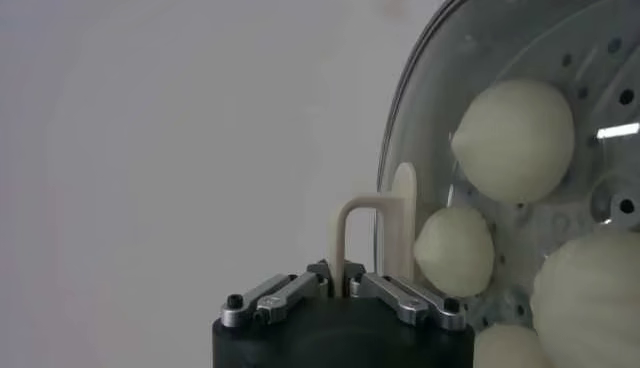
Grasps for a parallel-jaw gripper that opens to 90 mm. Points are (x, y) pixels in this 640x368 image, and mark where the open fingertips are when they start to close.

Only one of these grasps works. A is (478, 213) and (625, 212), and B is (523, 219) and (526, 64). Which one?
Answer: B

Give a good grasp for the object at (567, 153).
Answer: [[506, 211], [542, 66]]

